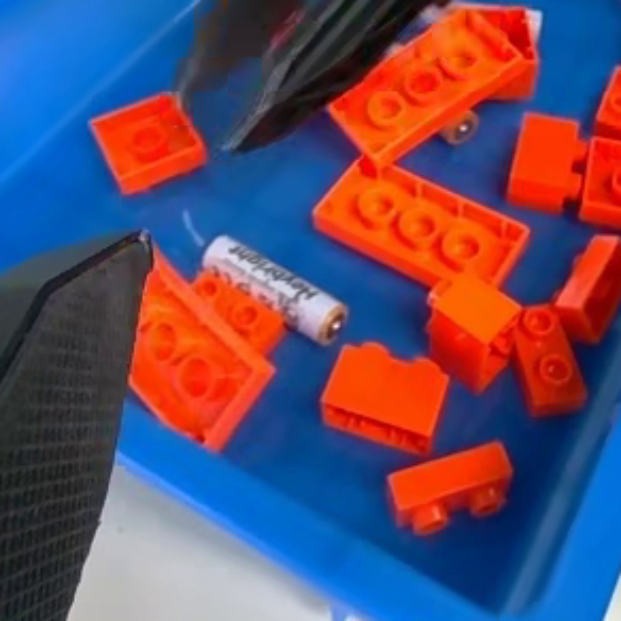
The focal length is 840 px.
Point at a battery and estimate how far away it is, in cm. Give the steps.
Position in the image: (313, 311)
Endpoints: (206, 247), (338, 328)
Apparent size = √((338 − 206)² + (328 − 247)²) = 155 px
Physical size ≈ 4.6 cm
Distance = focal length × physical size / apparent size = 840 × 4.6 / 155 = 24.9 cm
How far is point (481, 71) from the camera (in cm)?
28.6
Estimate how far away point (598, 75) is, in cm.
30.6
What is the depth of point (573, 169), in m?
0.271
